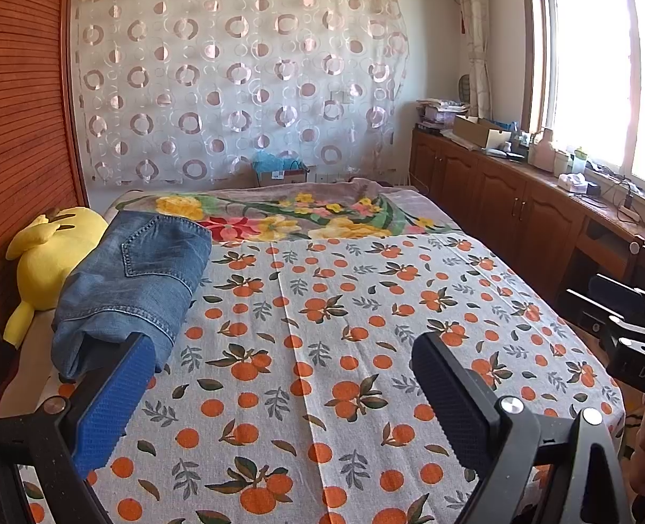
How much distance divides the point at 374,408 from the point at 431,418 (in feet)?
0.18

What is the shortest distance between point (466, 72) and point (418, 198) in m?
1.26

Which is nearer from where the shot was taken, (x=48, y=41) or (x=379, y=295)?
(x=379, y=295)

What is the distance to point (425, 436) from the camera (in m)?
0.25

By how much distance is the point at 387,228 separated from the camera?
121.4 centimetres

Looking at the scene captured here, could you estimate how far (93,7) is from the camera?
116.8cm

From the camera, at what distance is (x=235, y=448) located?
0.733ft

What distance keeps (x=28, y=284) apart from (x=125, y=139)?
1542 millimetres

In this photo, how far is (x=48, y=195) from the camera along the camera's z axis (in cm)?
76.5

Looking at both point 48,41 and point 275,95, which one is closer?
point 48,41

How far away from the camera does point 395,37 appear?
5.894 feet

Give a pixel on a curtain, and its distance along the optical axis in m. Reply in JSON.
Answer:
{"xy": [238, 77], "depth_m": 1.707}

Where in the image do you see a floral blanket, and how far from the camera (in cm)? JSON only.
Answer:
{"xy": [291, 216], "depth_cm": 123.8}

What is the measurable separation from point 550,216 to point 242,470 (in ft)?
5.08

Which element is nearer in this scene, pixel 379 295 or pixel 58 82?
pixel 379 295

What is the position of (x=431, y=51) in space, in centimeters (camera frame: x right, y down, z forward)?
(81.9, -146.5, 191.4)

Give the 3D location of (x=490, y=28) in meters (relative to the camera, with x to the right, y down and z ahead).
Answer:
(1.204, -1.540, 1.608)

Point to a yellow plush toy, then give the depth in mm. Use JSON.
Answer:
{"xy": [49, 258], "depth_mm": 536}

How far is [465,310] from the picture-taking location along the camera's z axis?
1.359ft

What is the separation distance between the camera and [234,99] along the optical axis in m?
1.77
